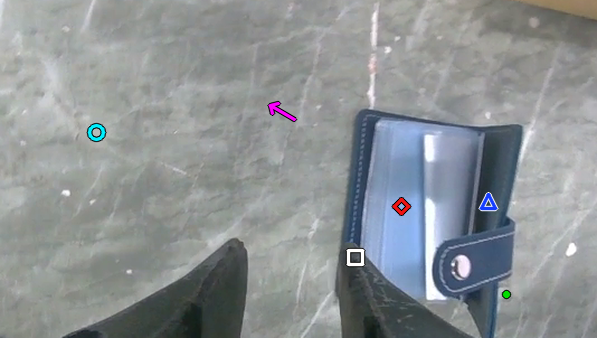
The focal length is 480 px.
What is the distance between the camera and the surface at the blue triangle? 26.7 centimetres
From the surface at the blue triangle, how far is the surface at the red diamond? 5.1 centimetres
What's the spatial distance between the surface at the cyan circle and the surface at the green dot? 26.9 centimetres
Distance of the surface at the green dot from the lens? 31.5 centimetres
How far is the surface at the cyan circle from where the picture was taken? 21.2 centimetres
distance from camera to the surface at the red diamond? 26.0 centimetres
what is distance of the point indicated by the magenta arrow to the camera 24.1 centimetres
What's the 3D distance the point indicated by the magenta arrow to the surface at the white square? 13.3 centimetres
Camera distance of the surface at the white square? 12.3 centimetres
